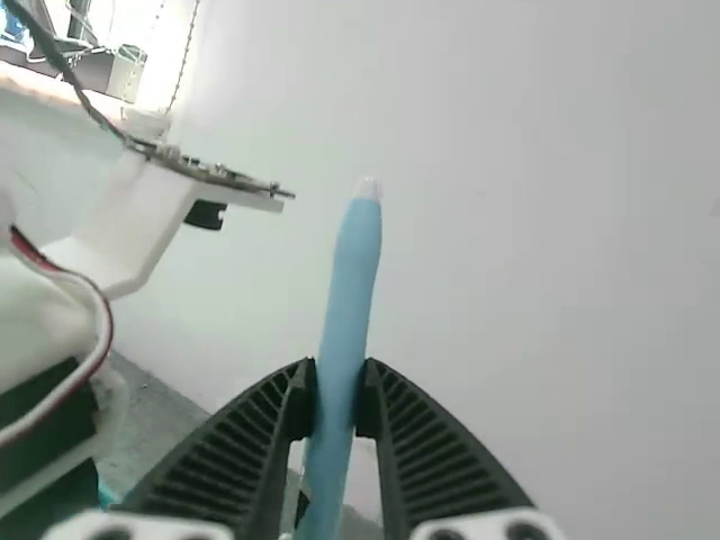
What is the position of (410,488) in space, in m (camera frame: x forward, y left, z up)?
(0.087, -0.007, -0.037)

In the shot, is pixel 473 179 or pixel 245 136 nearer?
pixel 473 179

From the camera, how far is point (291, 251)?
0.510m

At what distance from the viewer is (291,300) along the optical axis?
0.517 meters

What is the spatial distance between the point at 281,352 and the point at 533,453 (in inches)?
10.18

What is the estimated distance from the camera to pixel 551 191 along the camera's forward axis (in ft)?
1.318

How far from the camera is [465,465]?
90mm

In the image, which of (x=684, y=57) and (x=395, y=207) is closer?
(x=684, y=57)

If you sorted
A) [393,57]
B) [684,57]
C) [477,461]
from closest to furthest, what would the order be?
[477,461] → [684,57] → [393,57]

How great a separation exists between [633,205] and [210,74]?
17.10 inches

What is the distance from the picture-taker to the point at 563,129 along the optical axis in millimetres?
395

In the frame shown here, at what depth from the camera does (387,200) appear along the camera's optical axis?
1.524 feet

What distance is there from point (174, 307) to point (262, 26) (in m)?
0.317

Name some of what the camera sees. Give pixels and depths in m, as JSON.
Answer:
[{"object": "blue pen", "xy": [351, 282], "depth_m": 0.125}]

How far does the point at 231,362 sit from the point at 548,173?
37.1 centimetres

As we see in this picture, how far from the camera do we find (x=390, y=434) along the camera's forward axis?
9.9 cm

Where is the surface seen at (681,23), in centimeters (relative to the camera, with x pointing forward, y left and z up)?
(35.5, -21.8, 17.4)

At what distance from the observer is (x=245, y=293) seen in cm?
53.5
